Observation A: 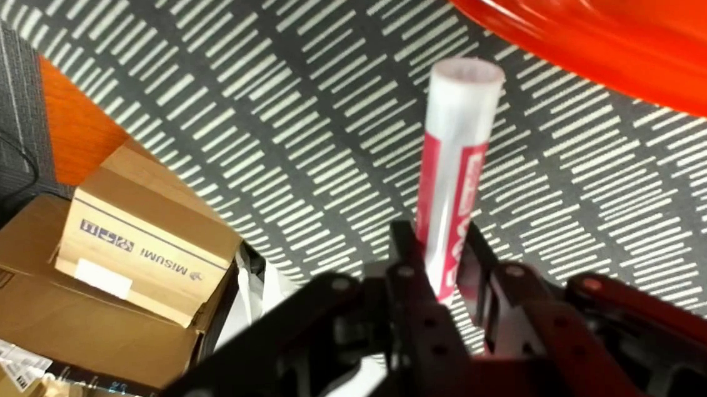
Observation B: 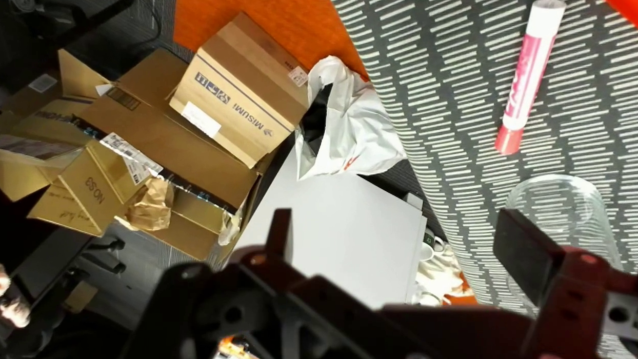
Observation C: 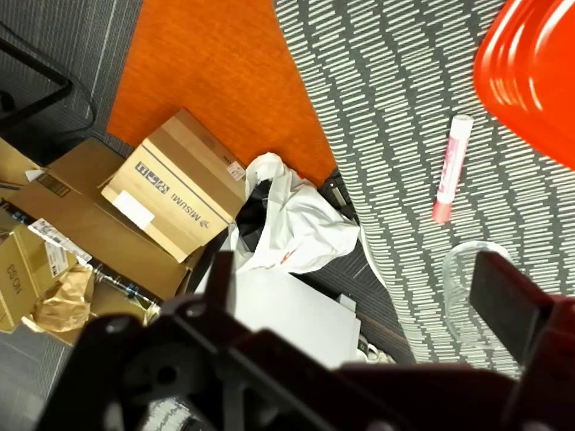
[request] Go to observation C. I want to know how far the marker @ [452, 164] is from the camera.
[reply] 17.5 inches
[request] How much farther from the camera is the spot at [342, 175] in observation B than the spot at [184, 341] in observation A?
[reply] 10.4 inches
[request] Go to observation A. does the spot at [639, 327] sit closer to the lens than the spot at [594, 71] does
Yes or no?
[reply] yes
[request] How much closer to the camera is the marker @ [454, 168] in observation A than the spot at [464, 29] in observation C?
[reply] 10.8 inches
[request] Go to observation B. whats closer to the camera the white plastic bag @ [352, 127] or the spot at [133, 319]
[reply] the white plastic bag @ [352, 127]
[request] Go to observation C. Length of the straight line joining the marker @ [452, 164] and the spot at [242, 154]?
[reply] 32.7 inches
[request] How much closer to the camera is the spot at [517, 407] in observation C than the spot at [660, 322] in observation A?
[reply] 1.2 inches
